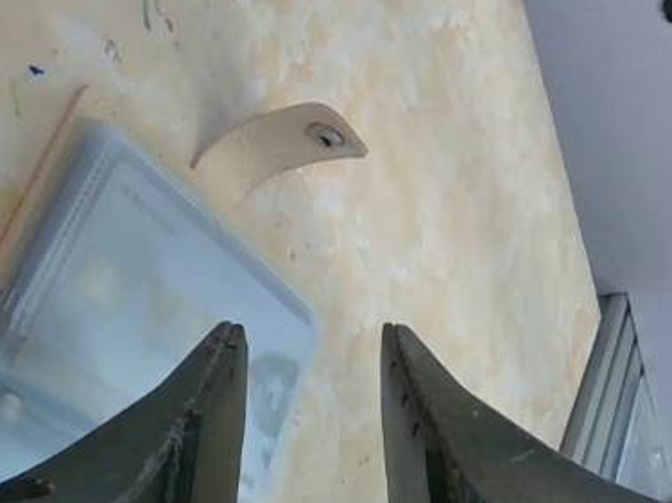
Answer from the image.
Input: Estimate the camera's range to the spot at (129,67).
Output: about 203 mm
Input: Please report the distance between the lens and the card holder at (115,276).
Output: about 174 mm
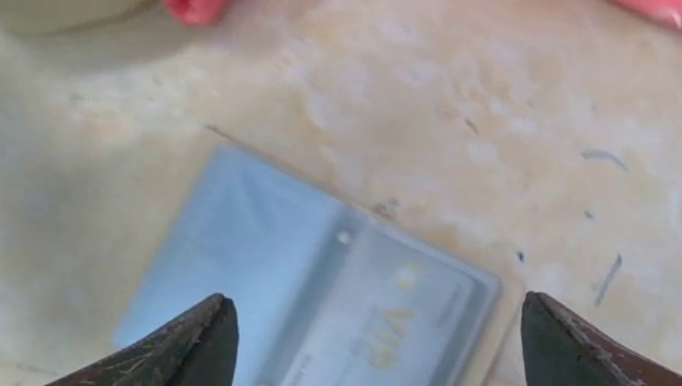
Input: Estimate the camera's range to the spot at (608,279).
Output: about 274 mm
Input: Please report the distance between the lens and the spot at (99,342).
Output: about 289 mm
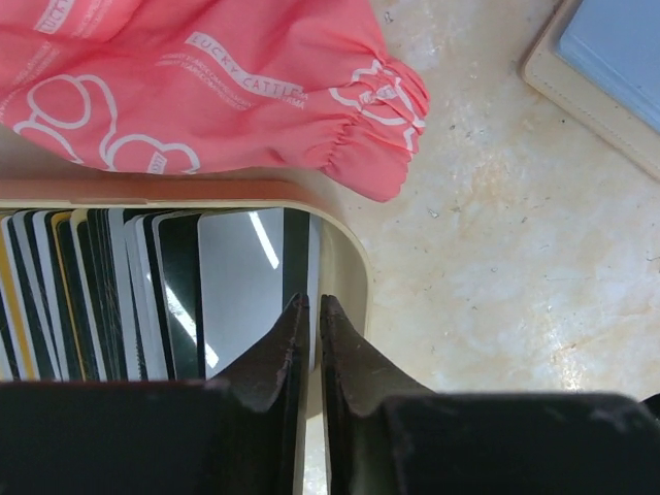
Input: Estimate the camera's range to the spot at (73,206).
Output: about 152 mm
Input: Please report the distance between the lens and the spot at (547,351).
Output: about 253 mm
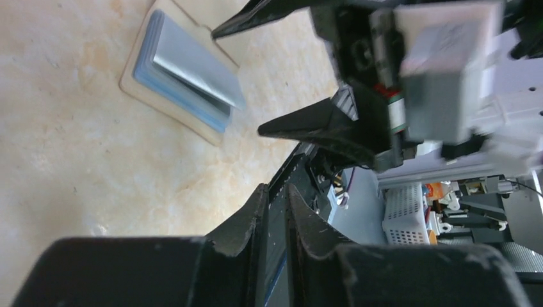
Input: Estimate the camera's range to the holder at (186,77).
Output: about 221 mm
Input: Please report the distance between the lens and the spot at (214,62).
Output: about 268 mm
